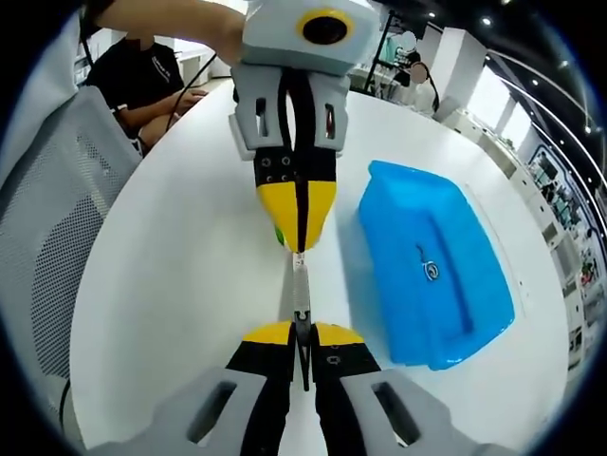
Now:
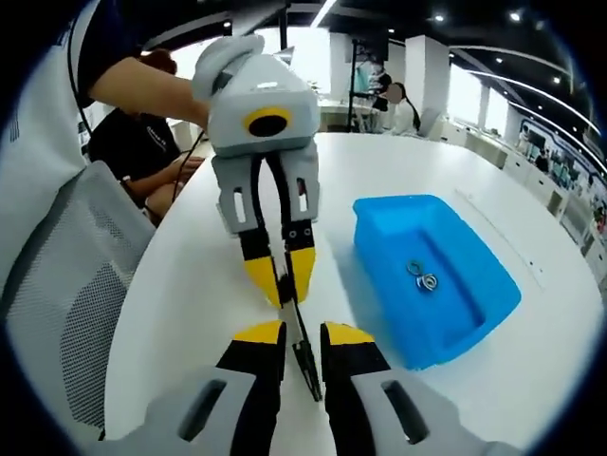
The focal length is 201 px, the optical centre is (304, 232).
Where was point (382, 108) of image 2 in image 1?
[403, 83]
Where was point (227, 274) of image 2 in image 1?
[210, 217]
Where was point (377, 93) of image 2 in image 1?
[403, 67]
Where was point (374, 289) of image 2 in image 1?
[373, 264]
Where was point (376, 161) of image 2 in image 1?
[391, 130]
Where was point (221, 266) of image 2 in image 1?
[205, 208]
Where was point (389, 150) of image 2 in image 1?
[406, 123]
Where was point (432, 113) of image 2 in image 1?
[453, 103]
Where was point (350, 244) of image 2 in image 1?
[355, 208]
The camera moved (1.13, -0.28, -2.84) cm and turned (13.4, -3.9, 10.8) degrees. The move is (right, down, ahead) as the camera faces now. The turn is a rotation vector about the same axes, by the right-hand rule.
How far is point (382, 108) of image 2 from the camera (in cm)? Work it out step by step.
In image 1: (403, 83)
Lens distortion: too large to triangulate
Estimated depth ~ 174.5 cm
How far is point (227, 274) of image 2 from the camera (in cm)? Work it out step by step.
In image 1: (210, 217)
Lens distortion: too large to triangulate
Estimated depth ~ 19.4 cm
